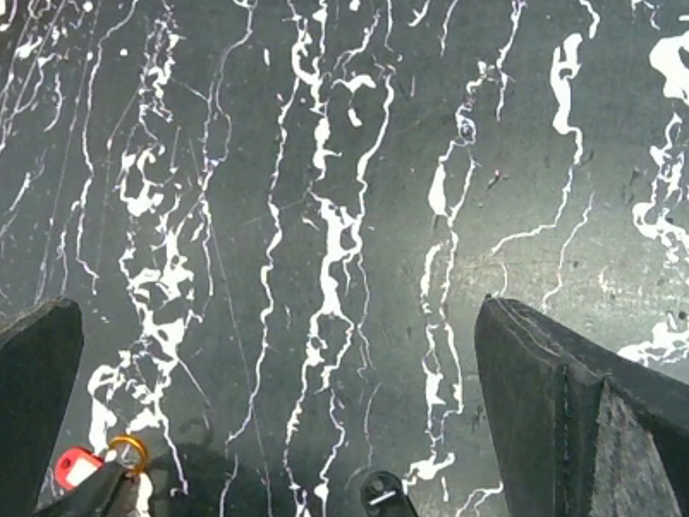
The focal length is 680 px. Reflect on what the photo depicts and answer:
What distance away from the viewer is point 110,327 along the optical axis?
402 millimetres

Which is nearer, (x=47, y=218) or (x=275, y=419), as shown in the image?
(x=275, y=419)

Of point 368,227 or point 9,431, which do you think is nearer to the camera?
point 9,431

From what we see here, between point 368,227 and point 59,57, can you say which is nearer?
point 368,227

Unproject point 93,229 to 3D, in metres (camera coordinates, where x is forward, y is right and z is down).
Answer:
(0.414, -0.157, -0.018)

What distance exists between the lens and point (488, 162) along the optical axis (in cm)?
34.9

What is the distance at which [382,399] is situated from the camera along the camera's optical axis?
0.350 metres

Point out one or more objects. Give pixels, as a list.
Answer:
- ring (126, 454)

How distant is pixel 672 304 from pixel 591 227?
50mm

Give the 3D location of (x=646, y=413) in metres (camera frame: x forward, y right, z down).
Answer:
(0.083, 0.036, 0.019)

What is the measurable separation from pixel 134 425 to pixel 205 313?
7.8 centimetres

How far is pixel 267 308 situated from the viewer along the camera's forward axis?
1.228ft

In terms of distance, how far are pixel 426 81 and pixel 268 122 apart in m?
0.093

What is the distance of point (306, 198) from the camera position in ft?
1.232

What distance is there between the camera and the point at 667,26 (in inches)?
13.05

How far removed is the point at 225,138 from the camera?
395mm

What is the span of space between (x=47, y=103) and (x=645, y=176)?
36.5 centimetres

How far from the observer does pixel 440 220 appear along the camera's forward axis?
35.2cm
